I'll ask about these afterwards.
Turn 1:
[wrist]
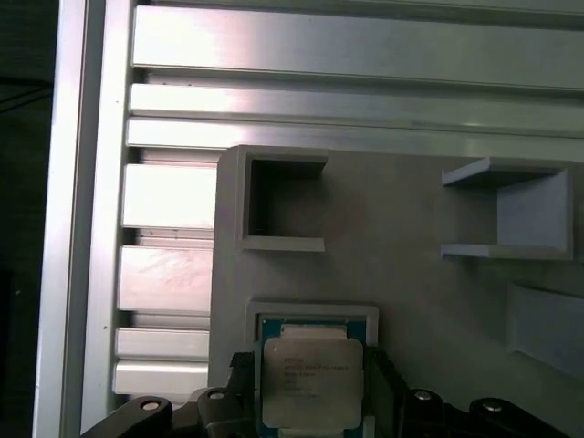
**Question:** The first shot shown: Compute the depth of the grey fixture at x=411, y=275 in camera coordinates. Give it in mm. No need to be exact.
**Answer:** 171

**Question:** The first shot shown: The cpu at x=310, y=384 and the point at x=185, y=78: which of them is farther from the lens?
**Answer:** point at x=185, y=78

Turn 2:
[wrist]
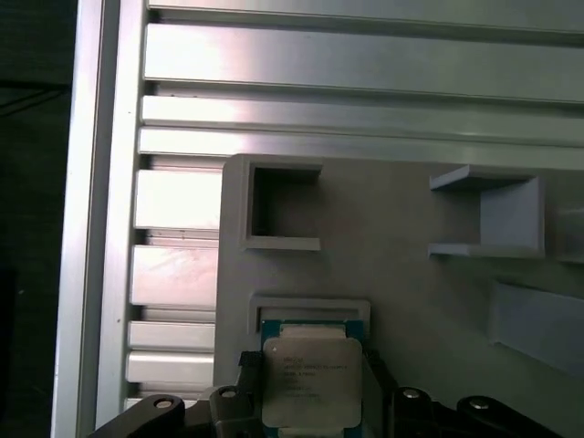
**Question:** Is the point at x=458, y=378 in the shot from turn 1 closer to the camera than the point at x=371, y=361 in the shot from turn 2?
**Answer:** no

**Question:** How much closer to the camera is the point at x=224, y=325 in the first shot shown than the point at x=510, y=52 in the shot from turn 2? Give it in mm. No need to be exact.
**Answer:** 33

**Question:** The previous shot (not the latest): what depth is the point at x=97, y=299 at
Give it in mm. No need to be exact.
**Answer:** 174

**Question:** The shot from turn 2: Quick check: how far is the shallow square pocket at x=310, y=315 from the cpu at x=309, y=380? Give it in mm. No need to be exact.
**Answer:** 30

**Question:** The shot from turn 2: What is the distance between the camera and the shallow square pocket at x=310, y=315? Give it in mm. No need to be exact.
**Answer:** 171

